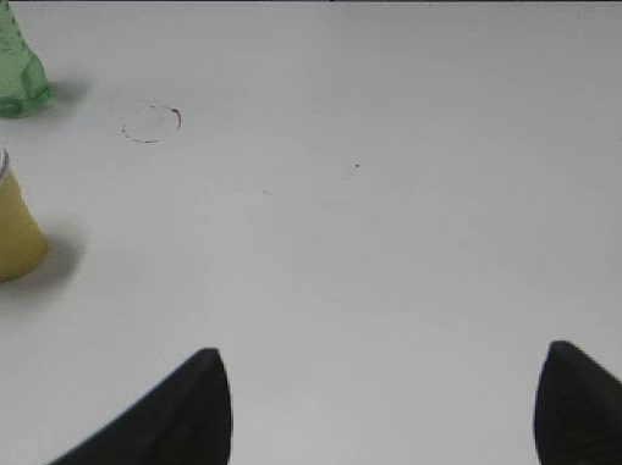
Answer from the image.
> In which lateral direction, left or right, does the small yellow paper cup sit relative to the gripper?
left
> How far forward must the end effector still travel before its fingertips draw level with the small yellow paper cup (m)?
0.291
